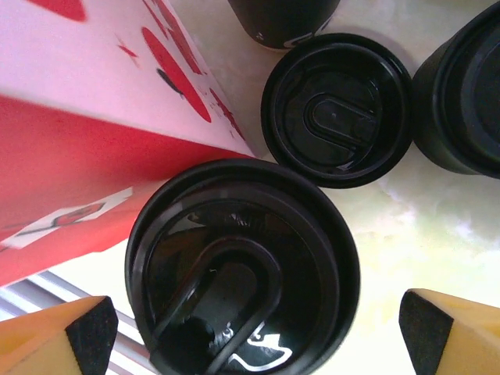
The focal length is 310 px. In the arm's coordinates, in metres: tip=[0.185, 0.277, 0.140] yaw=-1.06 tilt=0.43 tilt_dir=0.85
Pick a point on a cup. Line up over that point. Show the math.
Cup: at (242, 266)
Where the gripper would land: (259, 302)
Error right in the picture ≈ -0.005 m
Error up in the picture ≈ 0.011 m
Picture right, in the arm's axes = (cos(yaw), sin(yaw)) = (cos(-1.06), sin(-1.06)) = (0.489, -0.872)
Picture up, in the arm's axes = (-sin(yaw), cos(yaw)) = (0.872, 0.489)
Move = error right × picture right + error up × picture up = -0.005 × (0.489, -0.872) + 0.011 × (0.872, 0.489) = (0.007, 0.010) m
Goal = tip + move = (0.185, 0.277) + (0.007, 0.010) = (0.192, 0.287) m
Length of the move = √(0.007² + 0.010²) = 0.012 m
Lined up to begin with (within 0.02 m)? 0.012 < 0.02, so yes
